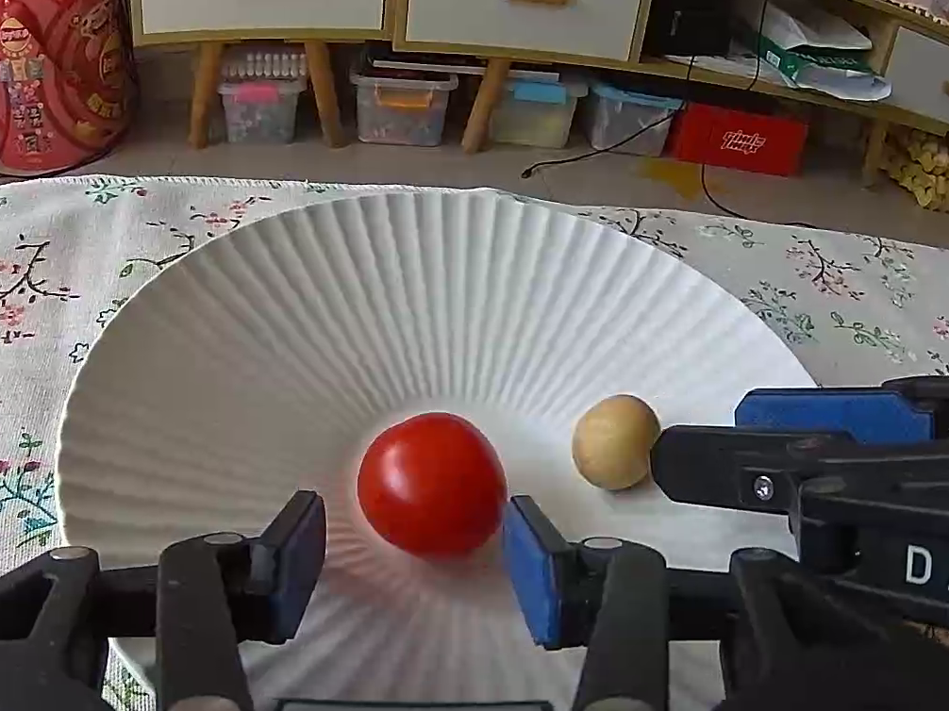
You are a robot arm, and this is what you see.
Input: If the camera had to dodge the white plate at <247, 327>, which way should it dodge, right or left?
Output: right
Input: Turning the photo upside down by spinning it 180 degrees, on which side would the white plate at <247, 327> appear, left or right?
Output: right
